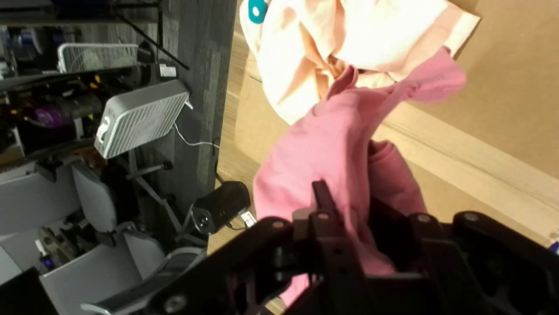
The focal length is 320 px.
distance camera to point (170, 207) ... 2.92 metres
deeper object, point (147, 218) vs the peach shirt at (297, 65) ... point (147, 218)
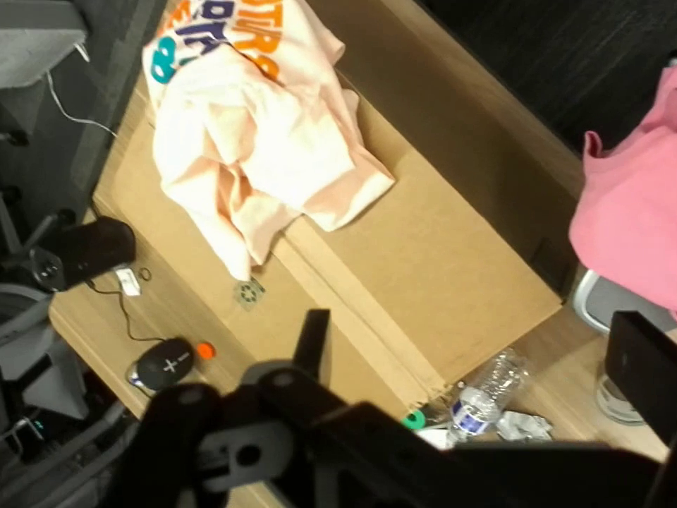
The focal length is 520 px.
distance camera to the cardboard box at (455, 269) ... 0.48 metres
deeper object, point (68, 396) vs point (541, 35) ... point (68, 396)
